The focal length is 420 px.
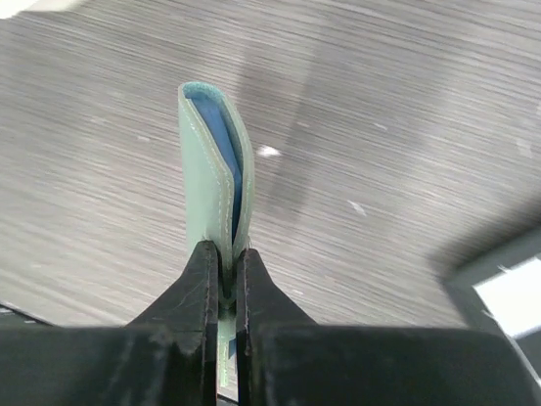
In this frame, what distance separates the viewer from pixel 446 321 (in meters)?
0.278

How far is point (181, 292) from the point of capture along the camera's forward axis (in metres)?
0.097

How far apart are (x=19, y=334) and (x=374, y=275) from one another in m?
0.262

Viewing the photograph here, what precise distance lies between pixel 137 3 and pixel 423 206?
21.2cm

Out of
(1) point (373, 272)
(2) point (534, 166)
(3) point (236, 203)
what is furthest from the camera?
(1) point (373, 272)

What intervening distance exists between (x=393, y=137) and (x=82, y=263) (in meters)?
0.236

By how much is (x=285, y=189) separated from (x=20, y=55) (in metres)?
0.198

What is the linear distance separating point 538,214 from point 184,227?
0.706ft

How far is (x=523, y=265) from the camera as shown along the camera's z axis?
0.788 ft

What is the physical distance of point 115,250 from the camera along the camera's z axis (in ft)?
0.988

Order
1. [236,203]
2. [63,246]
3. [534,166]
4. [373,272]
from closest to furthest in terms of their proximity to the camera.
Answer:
1. [236,203]
2. [534,166]
3. [373,272]
4. [63,246]

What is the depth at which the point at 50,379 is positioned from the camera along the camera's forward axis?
3.0 cm

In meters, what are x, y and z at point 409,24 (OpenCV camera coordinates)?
(0.074, -0.096, 0.234)

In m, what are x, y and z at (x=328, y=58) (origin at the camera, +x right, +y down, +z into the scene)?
(0.032, -0.083, 0.245)

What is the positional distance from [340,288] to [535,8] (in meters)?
0.188

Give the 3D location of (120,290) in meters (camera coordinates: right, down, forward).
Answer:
(-0.113, 0.066, 0.310)

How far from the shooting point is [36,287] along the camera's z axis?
32.1 cm

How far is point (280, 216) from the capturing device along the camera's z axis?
275 millimetres

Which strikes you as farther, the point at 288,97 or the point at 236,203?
the point at 288,97

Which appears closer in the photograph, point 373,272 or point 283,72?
point 283,72

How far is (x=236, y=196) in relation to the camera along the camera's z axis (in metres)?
0.127

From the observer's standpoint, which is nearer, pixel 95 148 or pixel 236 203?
pixel 236 203

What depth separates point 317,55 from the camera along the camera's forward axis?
0.245m
